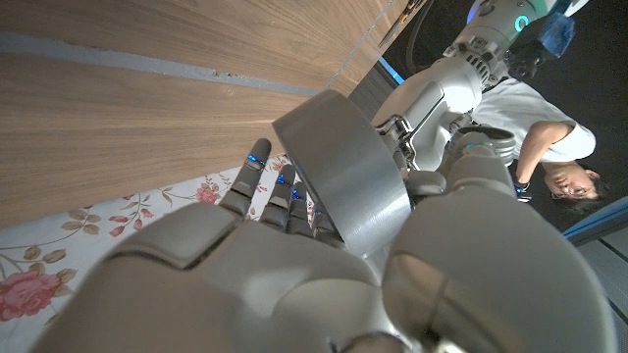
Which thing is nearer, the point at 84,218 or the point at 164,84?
the point at 164,84

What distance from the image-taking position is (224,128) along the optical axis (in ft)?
1.51

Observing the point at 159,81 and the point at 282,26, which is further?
the point at 282,26

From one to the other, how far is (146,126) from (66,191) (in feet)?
0.46

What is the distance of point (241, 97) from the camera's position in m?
0.42

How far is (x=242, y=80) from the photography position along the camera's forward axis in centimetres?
39.4

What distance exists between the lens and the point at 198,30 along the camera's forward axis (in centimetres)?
27.6

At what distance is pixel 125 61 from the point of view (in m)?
0.25

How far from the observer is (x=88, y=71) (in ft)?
0.75

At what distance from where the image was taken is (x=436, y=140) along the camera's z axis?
0.731 feet

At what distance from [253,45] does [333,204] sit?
13.32 inches

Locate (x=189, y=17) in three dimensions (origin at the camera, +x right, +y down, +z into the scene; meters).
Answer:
(-0.151, -0.182, 0.257)

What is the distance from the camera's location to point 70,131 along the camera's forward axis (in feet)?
0.86

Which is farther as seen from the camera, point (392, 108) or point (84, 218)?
point (84, 218)

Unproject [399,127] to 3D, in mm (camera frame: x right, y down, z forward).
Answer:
(73, -46, 194)

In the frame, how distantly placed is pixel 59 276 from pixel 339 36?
24.70 inches

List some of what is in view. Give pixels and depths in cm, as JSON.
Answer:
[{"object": "tape", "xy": [344, 176], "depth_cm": 11.6}]

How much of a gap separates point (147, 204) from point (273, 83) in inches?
13.33
